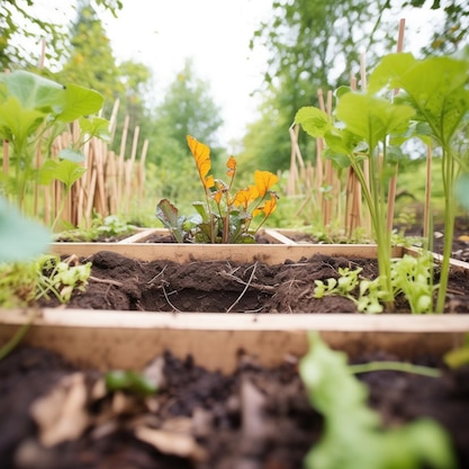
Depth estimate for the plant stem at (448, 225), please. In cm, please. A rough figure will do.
53

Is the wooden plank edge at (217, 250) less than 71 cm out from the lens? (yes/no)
no

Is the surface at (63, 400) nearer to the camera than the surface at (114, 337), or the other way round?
surface at (63, 400)

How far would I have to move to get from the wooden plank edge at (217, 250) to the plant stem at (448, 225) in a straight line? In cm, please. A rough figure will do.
51

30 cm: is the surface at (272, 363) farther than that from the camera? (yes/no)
yes

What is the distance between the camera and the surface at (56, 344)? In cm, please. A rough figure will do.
43

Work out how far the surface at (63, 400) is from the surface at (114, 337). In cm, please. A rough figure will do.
9

